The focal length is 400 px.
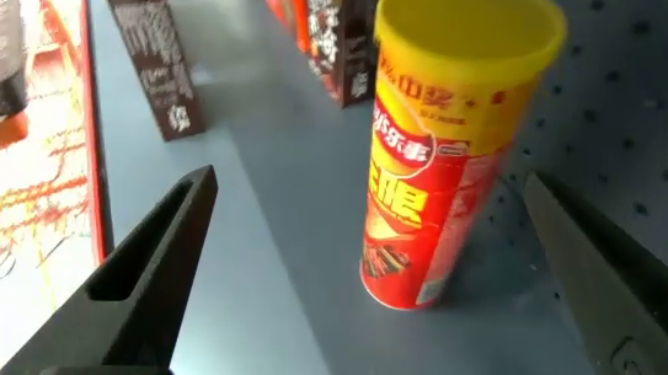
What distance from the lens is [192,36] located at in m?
0.565

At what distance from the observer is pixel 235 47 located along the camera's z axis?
549mm

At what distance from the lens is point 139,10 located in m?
0.325

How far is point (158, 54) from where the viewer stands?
13.89 inches

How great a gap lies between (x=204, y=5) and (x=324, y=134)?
0.352 m

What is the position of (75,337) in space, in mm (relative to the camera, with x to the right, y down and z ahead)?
(-44, 26, 69)

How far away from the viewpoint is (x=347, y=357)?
29.0 centimetres

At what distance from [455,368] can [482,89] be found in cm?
22.1

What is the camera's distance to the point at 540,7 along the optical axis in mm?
154

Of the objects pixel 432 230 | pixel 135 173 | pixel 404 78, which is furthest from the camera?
pixel 135 173

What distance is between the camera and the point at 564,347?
295mm

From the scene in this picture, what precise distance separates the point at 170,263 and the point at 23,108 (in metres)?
0.738

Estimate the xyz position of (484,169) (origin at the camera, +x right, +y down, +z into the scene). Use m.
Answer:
(0.071, -0.009, 0.186)

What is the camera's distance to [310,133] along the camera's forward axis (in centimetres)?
44.3

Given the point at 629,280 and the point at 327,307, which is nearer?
the point at 629,280

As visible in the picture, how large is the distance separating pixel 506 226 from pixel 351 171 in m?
0.157

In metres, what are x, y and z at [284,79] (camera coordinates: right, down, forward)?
(-0.061, -0.136, 0.506)

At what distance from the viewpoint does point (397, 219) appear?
0.224 m

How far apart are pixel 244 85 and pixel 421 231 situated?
34.7cm

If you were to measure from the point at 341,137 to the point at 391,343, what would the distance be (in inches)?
8.94

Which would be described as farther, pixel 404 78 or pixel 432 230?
pixel 432 230

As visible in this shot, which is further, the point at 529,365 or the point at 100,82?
the point at 100,82

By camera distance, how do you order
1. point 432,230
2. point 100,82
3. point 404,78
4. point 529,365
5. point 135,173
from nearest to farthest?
point 404,78, point 432,230, point 529,365, point 135,173, point 100,82
